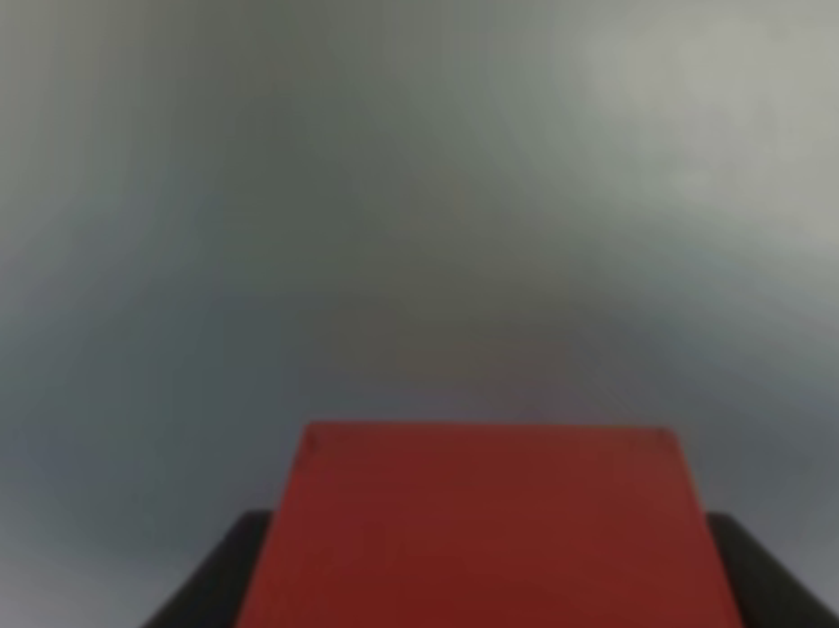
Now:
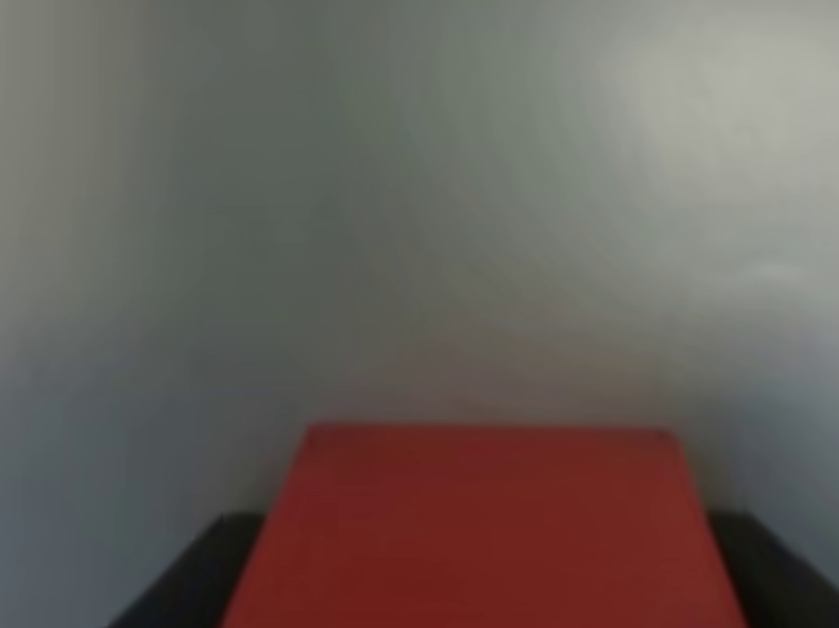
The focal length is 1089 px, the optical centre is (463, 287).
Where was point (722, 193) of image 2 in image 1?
[646, 108]
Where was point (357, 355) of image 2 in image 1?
[349, 236]
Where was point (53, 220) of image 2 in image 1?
[104, 117]
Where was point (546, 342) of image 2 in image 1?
[503, 229]
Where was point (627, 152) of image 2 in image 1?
[571, 72]
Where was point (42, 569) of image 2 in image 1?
[82, 415]
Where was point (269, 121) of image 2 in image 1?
[283, 39]
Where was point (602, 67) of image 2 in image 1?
[552, 2]
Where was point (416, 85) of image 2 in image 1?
[403, 12]
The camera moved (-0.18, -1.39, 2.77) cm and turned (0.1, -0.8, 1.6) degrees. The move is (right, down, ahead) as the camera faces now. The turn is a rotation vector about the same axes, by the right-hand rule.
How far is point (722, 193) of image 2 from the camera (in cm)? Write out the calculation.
Same point in image 1: (646, 108)
Lens distortion: small
Without the rotation = (646, 108) rotated by (-0.1, 0.8, -1.6) degrees = (657, 104)
Shift in y = 104 - 193 = -89 px
Pixels from centre = 104 - 287 = -183 px
Depth = (focal length * move down - pixels from centre * move ahead) / shift = (1089 * (-1.39) - (-183) * 2.77) / (-89) = (-1513.71 - (-506.91)) / (-89) = -1006.8 / (-89) = 11.3 cm
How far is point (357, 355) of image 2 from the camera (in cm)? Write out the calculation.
Same point in image 1: (349, 236)
Lens distortion: small
Without the rotation = (349, 236) rotated by (-0.1, 0.8, -1.6) degrees = (363, 241)
Shift in y = 241 - 355 = -114 px
Pixels from centre = 241 - 287 = -46 px
Depth = (focal length * move down - pixels from centre * move ahead) / shift = (1089 * (-1.39) - (-46) * 2.77) / (-114) = (-1513.71 - (-127.42)) / (-114) = -1386.29 / (-114) = 12.2 cm
